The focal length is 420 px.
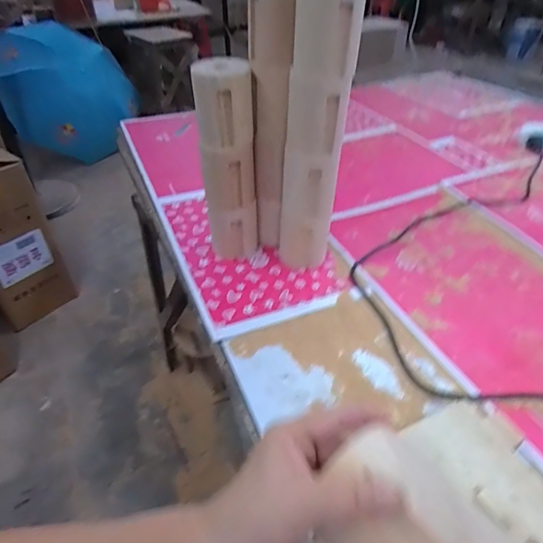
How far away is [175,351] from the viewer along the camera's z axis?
4.538 feet

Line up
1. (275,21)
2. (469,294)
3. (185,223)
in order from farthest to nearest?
(185,223)
(469,294)
(275,21)

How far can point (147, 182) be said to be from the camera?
3.084ft

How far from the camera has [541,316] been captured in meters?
0.617

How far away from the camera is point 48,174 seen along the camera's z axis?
248.2 centimetres

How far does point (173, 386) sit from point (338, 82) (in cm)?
105.5

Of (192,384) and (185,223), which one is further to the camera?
(192,384)

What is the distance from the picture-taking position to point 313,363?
1.800 feet

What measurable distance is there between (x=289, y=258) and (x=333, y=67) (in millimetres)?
300

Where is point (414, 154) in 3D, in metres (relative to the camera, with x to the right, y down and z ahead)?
(0.359, -0.293, 1.045)

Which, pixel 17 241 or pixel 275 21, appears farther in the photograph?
pixel 17 241

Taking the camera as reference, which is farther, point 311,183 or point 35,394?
point 35,394

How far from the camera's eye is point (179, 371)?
4.546 feet

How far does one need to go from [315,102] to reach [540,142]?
2.635 feet

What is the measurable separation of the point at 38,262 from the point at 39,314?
0.212 meters

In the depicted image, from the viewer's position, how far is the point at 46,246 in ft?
4.767

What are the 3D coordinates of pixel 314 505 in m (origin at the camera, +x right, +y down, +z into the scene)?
(0.023, 0.126, 0.224)

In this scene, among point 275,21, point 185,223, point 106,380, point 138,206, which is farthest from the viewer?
point 106,380

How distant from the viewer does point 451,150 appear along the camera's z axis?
3.492ft

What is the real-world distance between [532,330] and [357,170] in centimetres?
51.0

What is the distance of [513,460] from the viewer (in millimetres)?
418

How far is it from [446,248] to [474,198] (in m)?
0.173

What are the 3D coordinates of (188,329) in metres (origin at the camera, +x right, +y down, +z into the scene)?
(-0.246, 0.170, 1.231)
